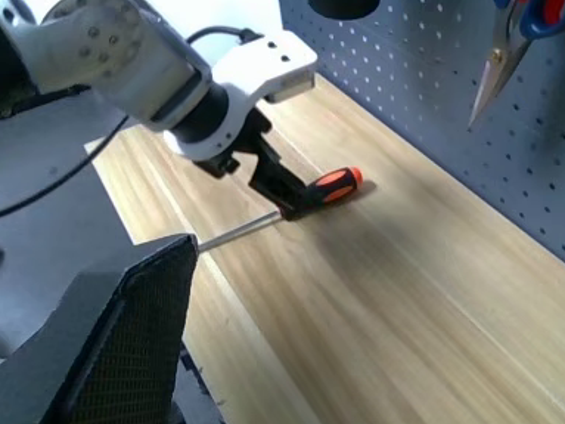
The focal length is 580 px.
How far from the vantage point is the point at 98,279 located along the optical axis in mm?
80

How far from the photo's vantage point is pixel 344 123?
2.099 ft

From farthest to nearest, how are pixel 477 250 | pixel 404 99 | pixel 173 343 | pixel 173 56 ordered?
pixel 404 99 > pixel 477 250 > pixel 173 56 > pixel 173 343

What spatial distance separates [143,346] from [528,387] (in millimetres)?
375

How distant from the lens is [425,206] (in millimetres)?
530

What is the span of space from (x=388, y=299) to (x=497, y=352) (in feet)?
0.312

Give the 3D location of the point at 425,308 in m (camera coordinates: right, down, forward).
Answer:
(0.114, 0.076, 0.451)

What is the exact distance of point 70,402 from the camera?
0.208ft

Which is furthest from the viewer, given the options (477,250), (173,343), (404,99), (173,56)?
(404,99)

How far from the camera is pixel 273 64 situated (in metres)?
0.427

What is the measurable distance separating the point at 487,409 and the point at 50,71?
338 millimetres

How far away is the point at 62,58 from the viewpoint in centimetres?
31.2

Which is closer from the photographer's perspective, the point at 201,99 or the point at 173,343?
the point at 173,343

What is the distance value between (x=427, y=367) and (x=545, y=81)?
22.8cm

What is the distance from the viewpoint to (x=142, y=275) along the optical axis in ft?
0.266

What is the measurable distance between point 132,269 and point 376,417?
0.350 metres

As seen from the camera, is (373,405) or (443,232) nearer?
(373,405)

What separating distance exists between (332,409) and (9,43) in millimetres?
298

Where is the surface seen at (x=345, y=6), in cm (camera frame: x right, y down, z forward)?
(5.1, -16.4, 45.8)

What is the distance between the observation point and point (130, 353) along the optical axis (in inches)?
2.97

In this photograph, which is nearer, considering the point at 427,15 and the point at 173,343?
the point at 173,343

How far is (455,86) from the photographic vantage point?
0.523 m

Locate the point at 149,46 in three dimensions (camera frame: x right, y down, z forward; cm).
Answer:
(-7.6, -9.6, 34.5)
